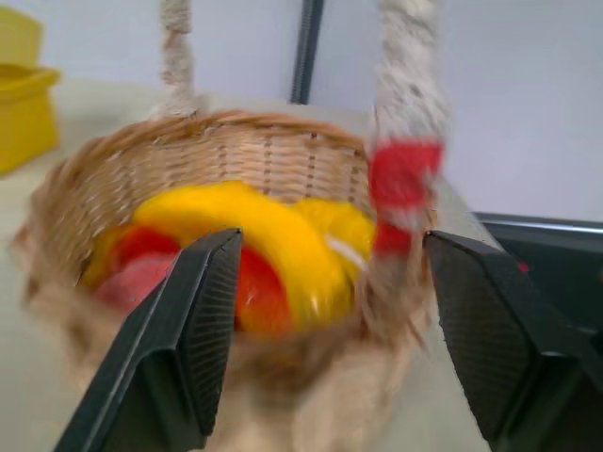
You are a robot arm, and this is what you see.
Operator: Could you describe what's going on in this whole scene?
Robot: A woven basket holding a banana and other red and yellow items sits on a pale surface, with the dark fingers of a gripper on either side of its near edge. The basket has a light-colored handle with a red band on it, and a bright yellow container stands off to the left. The view is rather blurry, with a plain pale wall behind.
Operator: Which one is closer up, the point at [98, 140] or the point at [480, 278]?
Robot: The point at [98, 140] and the point at [480, 278] differ in depth, and the closer of them is the point at [480, 278].
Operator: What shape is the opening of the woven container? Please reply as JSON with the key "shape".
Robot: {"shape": "round"}
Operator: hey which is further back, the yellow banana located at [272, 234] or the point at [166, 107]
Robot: Of the two, the yellow banana located at [272, 234] and the point at [166, 107], the farther is the point at [166, 107].
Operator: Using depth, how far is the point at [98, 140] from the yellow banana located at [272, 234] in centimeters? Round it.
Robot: The segment joining the point at [98, 140] and the yellow banana located at [272, 234] has a length of 12 cm.
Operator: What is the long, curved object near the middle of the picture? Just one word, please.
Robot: Banana
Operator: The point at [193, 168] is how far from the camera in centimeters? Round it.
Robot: The camera is separated from the point at [193, 168] by 27 cm.
